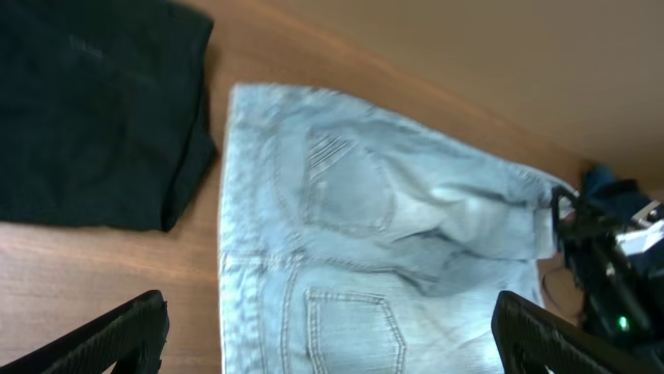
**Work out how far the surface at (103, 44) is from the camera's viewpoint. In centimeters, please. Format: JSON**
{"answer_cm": 31.3}

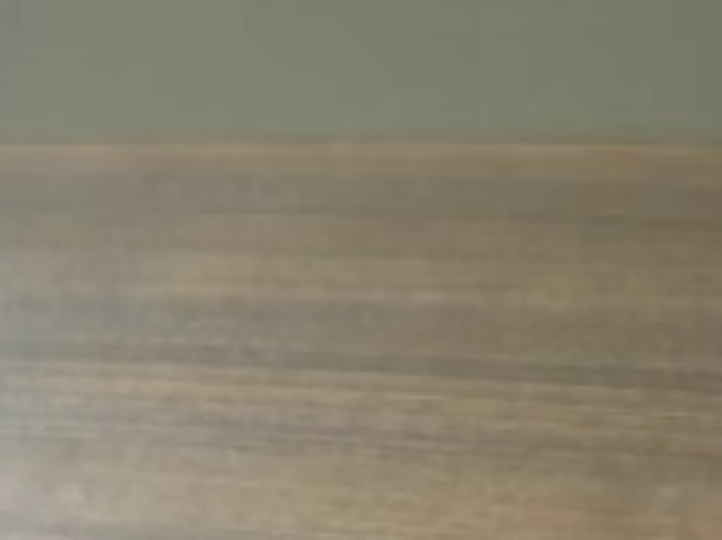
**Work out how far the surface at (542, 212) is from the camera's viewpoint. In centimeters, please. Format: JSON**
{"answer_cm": 55.2}

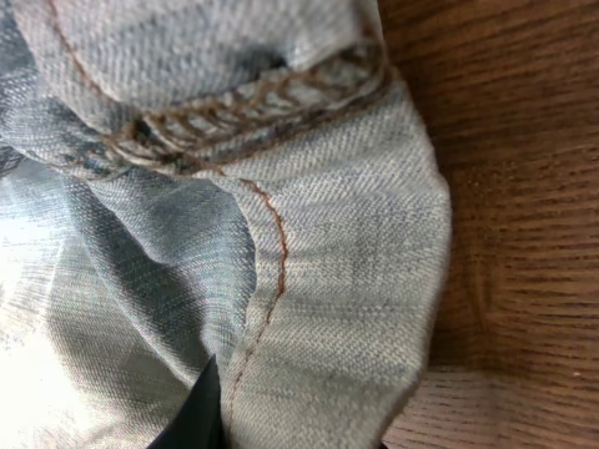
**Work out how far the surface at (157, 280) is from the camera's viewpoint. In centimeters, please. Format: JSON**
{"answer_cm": 12.2}

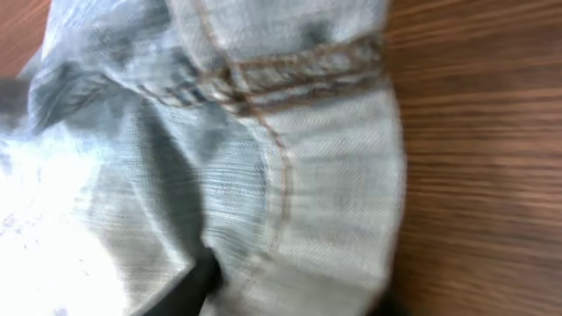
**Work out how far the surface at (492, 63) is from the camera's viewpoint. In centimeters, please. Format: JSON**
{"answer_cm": 7.1}

